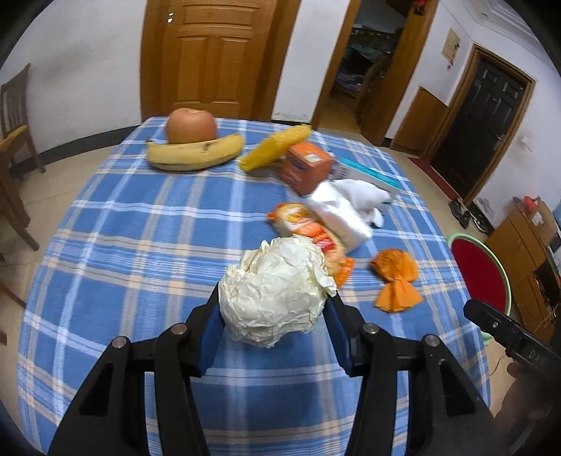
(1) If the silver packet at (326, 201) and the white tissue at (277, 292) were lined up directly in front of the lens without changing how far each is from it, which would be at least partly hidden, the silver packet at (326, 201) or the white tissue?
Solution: the silver packet
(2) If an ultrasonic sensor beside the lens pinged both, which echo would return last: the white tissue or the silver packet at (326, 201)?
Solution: the silver packet
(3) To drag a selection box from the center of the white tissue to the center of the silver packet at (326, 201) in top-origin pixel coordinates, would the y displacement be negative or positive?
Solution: negative
